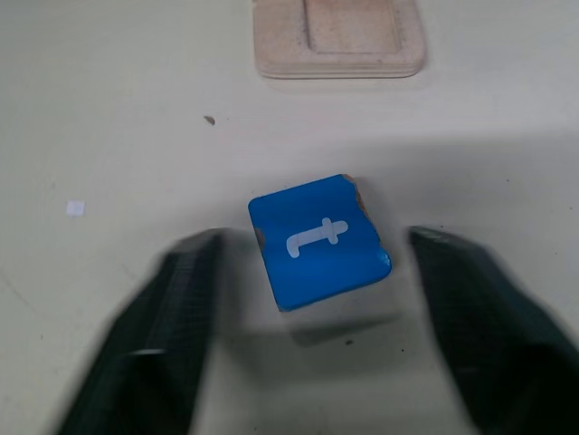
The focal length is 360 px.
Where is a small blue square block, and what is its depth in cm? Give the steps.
Position in the image: (322, 251)
Edges: (304, 185), (337, 293)
Size in the image = sqrt((337 - 304)^2 + (293 - 185)^2) = 113 px
Actual size: about 3.1 cm
Depth = focal length * actual size / size in the image = 360 * 3.1 / 113 = 9.9 cm
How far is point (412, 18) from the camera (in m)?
0.128
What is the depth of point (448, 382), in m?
0.082
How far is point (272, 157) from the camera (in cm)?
11.0
